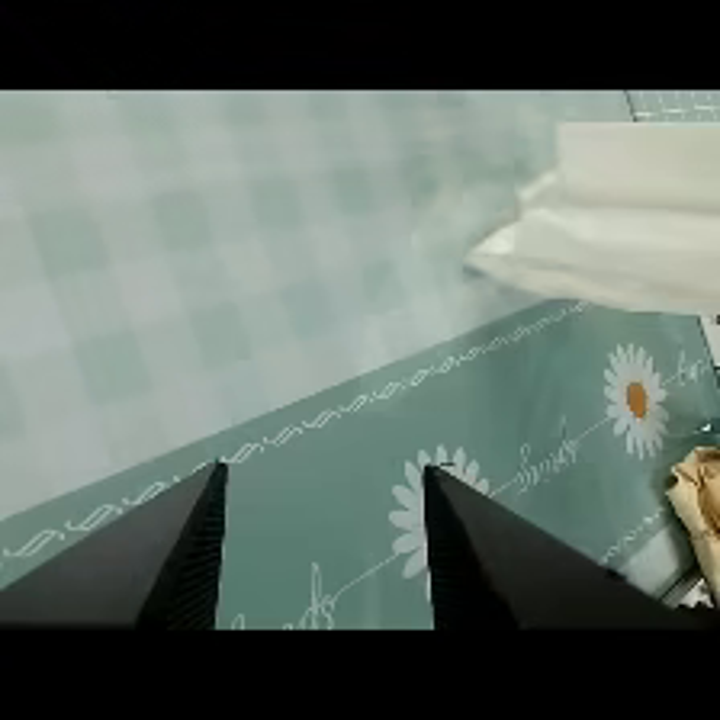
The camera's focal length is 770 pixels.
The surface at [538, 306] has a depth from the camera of 715 mm.
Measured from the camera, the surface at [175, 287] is 486 mm away.
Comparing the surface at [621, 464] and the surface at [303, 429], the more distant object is the surface at [621, 464].
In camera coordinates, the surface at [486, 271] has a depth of 678 mm.
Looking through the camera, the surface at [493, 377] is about 658 mm away.
